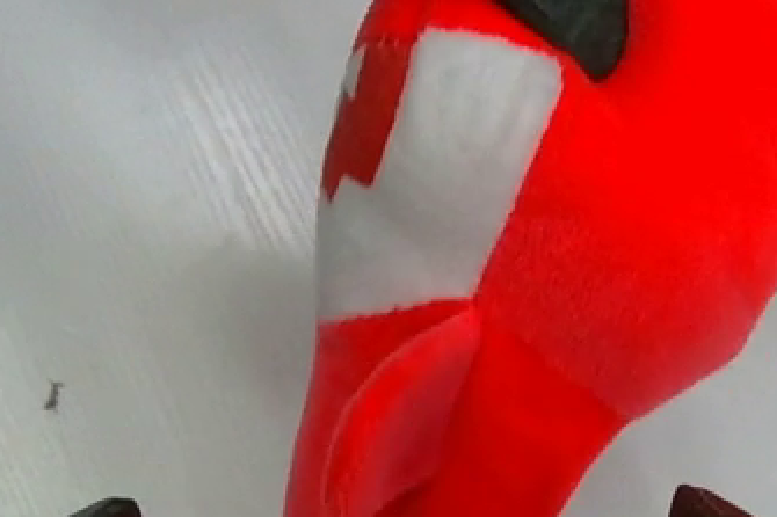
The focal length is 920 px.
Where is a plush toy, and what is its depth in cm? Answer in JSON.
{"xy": [553, 244], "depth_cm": 16.8}
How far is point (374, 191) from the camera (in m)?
0.171
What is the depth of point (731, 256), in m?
0.167
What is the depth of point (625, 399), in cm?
18.2
